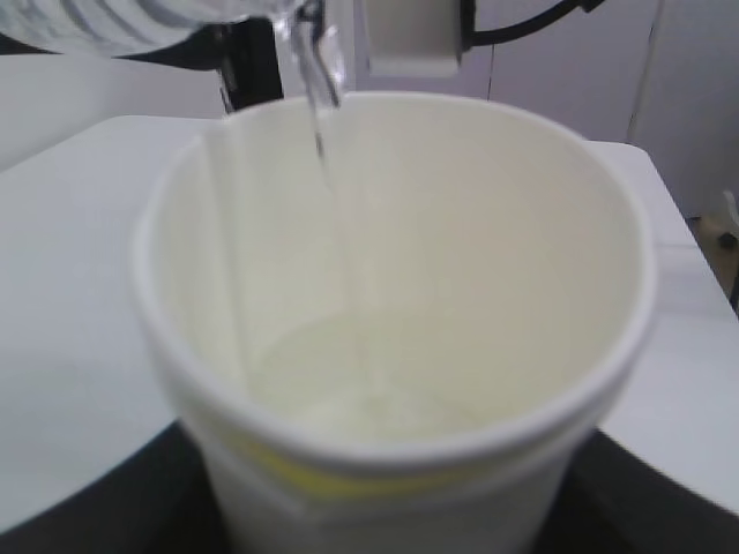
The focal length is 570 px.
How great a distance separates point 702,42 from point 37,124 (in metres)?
1.212

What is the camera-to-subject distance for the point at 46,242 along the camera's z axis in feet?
1.299

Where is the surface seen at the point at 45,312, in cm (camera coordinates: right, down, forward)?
(-18.5, 3.1, 32.8)

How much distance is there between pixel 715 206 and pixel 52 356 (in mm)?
1455

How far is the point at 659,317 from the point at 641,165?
229 mm

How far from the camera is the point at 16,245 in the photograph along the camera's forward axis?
0.393 meters

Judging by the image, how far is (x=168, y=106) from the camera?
2.385ft

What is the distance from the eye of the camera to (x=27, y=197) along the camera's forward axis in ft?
1.504

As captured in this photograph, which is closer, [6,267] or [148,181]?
[6,267]

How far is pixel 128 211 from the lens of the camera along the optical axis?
0.437 m

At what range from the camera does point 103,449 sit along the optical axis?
243 mm

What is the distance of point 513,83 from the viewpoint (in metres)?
1.273

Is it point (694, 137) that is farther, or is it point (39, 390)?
point (694, 137)

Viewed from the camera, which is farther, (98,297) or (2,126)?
(2,126)

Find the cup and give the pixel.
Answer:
[393,335]

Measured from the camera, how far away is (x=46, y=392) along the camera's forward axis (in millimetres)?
272

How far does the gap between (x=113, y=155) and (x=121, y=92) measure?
0.156 m

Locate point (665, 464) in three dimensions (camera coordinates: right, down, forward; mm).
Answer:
(120, 84, 232)
